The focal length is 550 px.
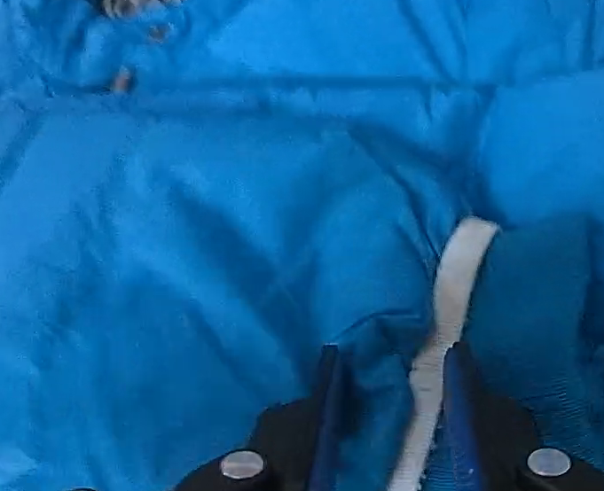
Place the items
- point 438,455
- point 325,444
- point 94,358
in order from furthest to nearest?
point 94,358
point 438,455
point 325,444

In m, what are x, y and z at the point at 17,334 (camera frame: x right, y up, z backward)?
(-0.083, -0.026, -0.141)

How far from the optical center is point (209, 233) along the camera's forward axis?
13.7 cm

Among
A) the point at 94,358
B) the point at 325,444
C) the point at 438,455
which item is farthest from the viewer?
the point at 94,358

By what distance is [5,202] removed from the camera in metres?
0.170

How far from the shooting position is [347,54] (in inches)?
6.60

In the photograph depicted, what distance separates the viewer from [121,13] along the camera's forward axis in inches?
8.80

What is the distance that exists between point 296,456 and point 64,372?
7.9 centimetres

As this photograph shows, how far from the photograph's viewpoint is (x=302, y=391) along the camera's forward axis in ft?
0.382

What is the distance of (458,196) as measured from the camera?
0.425ft

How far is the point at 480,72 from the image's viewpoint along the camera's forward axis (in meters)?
0.150

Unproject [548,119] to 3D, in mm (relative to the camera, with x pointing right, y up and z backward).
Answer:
(60, 31, -123)

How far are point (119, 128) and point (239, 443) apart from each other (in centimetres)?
10.6

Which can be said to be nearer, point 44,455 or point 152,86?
point 44,455

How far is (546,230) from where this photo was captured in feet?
0.362

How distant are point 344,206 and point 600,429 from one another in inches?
3.05

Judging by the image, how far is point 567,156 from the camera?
11.7 centimetres

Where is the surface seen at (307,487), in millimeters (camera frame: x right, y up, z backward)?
(0, -36, -77)

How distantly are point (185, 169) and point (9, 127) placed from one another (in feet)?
0.340

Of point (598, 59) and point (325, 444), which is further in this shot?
point (598, 59)

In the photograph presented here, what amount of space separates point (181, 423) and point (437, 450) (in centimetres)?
5.8
